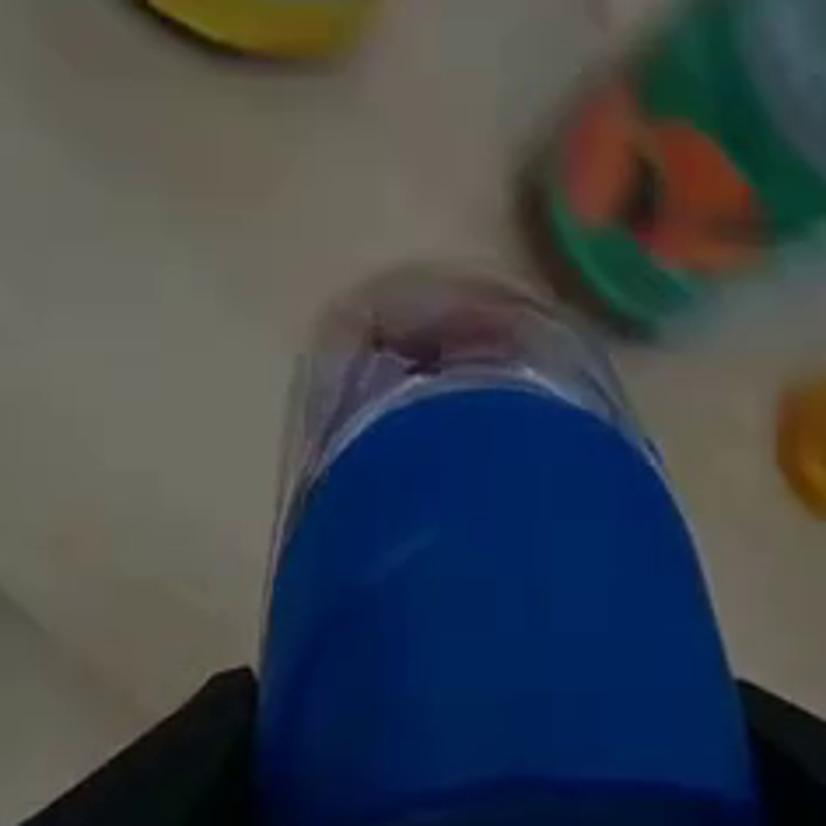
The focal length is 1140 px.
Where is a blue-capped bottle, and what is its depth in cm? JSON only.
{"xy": [488, 764], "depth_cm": 7.7}
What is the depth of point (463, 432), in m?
0.091
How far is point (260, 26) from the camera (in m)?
0.227
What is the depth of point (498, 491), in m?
0.088
